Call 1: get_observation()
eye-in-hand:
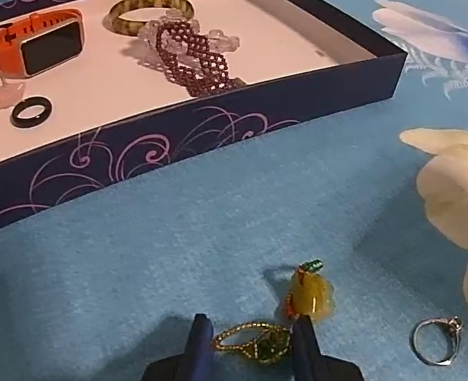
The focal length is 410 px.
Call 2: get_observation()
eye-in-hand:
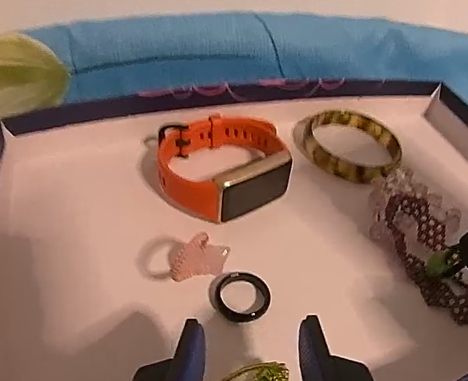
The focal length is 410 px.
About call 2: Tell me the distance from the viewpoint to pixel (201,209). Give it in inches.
7.4

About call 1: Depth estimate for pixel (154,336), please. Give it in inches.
4.9

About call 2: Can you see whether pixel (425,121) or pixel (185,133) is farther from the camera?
pixel (425,121)

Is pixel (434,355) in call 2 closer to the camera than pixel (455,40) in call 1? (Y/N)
Y

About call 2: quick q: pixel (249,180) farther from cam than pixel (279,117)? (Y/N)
N

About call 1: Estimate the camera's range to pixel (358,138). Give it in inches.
8.0

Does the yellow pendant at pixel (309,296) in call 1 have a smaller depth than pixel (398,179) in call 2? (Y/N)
Y

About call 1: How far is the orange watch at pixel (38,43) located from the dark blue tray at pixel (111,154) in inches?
4.5

